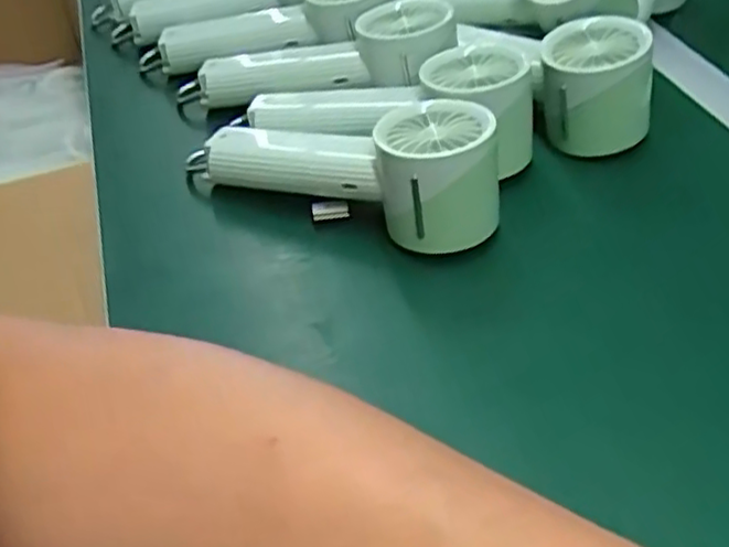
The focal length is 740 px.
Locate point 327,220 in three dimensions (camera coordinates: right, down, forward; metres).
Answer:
(-0.021, -0.030, 0.420)

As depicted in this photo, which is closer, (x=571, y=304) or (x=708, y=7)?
(x=571, y=304)

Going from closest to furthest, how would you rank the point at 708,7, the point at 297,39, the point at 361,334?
1. the point at 361,334
2. the point at 297,39
3. the point at 708,7

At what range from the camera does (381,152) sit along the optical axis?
37.0cm

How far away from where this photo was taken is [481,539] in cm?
20.4

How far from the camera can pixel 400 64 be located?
453 millimetres

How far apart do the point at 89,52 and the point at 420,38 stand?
11.61 inches

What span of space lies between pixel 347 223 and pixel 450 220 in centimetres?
6.7

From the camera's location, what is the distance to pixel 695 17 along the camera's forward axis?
40.77 inches

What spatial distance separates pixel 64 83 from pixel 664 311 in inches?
26.52

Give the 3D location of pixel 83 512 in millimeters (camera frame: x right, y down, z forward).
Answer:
(-93, 79, 245)

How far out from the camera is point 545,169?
0.44 m

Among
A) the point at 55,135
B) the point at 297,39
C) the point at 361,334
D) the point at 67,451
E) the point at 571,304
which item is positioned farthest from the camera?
the point at 55,135

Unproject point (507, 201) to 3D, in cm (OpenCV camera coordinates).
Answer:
(8.1, -4.1, 41.6)

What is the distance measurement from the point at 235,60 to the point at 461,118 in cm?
19.2

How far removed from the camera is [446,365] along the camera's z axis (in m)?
0.41

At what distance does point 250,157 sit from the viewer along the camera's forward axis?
0.43 m

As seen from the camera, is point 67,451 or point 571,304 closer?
point 67,451

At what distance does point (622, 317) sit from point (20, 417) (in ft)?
1.06

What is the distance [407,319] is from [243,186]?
0.13 meters

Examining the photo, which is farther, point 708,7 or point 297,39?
point 708,7

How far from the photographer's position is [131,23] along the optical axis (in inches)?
22.36

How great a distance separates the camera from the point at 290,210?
0.43 meters
